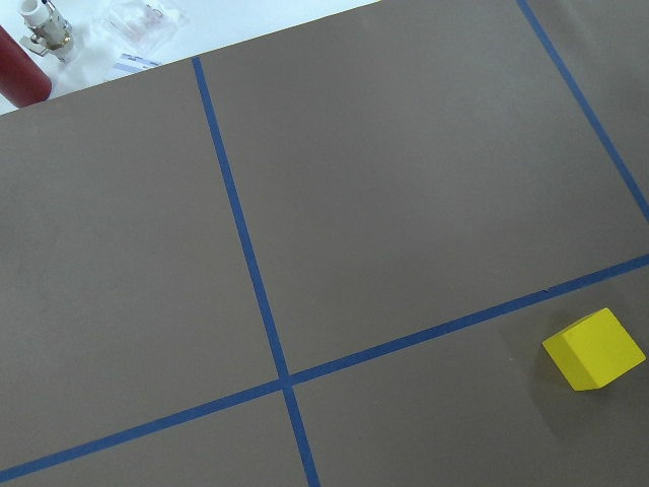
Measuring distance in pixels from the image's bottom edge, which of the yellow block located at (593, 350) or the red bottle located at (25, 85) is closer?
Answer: the yellow block
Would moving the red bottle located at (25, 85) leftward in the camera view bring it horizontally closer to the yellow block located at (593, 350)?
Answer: no
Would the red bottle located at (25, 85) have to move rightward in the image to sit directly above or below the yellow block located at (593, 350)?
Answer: yes
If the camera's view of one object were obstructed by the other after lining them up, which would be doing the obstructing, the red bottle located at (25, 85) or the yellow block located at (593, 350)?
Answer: the yellow block
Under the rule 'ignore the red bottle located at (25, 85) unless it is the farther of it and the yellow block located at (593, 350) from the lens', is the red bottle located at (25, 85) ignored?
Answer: no
